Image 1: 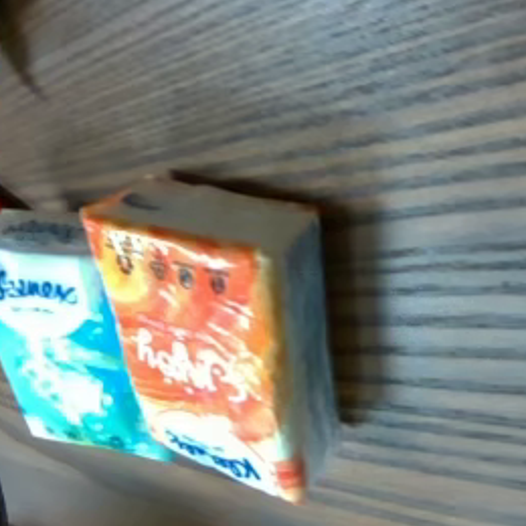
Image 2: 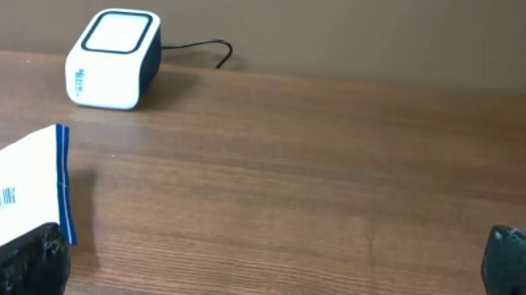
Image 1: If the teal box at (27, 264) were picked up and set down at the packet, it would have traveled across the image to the right.
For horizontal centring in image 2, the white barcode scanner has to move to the right.
